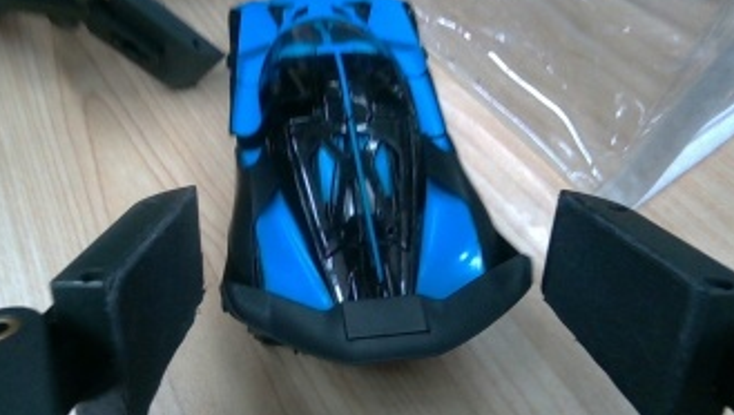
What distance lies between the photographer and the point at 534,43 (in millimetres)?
209

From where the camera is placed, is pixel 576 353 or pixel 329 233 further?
pixel 576 353

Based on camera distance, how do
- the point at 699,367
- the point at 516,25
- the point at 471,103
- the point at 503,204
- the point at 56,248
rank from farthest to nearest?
the point at 516,25 → the point at 471,103 → the point at 503,204 → the point at 56,248 → the point at 699,367

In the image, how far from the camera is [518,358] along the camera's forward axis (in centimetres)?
13.4

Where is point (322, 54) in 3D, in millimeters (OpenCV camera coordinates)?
(-14, -47, 149)

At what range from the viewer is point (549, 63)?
20.2 cm

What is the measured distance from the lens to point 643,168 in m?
0.143

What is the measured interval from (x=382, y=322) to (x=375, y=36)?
103 millimetres

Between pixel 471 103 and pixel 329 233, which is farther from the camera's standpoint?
pixel 471 103

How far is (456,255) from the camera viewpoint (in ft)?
0.369

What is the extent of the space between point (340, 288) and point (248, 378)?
53 millimetres

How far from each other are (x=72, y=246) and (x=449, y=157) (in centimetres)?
11.1

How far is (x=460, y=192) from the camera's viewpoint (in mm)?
117

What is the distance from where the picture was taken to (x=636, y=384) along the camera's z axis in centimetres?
7.9

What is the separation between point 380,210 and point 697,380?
5.9 cm

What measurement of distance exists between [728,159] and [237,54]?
0.570ft

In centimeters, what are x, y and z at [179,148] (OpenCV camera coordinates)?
(-6.4, -2.0, 16.1)

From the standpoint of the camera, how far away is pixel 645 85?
200 millimetres

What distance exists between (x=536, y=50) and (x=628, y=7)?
2.32 inches

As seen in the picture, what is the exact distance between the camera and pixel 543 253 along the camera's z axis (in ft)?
0.500

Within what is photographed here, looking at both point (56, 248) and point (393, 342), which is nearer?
point (393, 342)

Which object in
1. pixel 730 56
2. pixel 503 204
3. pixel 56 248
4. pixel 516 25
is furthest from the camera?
pixel 516 25

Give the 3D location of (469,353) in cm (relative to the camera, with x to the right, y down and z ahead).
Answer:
(2.7, 3.9, 13.3)
